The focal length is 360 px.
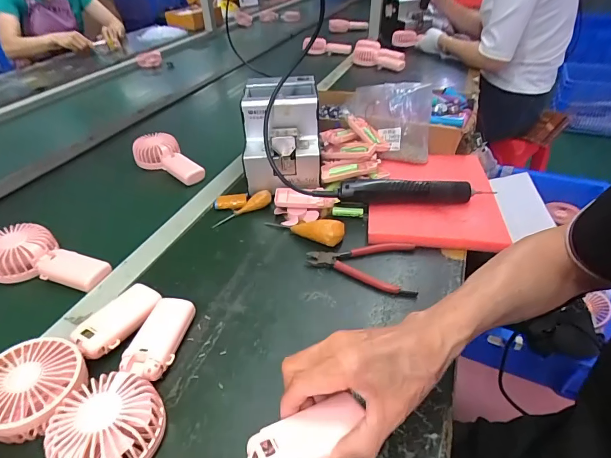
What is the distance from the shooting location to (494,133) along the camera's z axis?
3.652ft

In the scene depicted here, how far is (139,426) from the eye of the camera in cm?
30.4

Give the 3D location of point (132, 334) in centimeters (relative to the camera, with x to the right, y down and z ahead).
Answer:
(-18.8, 11.5, 39.7)

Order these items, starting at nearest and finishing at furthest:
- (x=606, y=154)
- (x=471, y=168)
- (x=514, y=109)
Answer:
(x=471, y=168) < (x=514, y=109) < (x=606, y=154)

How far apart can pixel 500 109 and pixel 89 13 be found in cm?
166.0

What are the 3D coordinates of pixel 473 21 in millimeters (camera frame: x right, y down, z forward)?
(733, -908, 1595)

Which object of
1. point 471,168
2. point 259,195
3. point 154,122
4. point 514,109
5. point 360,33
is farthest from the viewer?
point 360,33

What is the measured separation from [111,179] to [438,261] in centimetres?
60.0

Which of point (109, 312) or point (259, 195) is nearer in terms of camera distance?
point (109, 312)

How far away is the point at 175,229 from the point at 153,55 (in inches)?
37.10

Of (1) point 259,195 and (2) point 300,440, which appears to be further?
(1) point 259,195

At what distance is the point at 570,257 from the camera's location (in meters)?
0.36

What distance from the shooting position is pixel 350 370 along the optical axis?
0.889ft

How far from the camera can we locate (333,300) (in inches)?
17.53

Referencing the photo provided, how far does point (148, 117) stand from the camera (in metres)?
0.98

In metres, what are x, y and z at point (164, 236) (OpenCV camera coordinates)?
(-0.211, 0.011, 0.543)

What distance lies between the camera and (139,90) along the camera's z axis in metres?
1.22

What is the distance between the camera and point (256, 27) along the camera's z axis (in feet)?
5.52

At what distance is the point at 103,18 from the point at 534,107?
1.70m

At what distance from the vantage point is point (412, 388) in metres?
0.27

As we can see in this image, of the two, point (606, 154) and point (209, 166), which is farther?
point (606, 154)

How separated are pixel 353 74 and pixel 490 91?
41.5 cm

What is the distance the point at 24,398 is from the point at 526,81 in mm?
1293
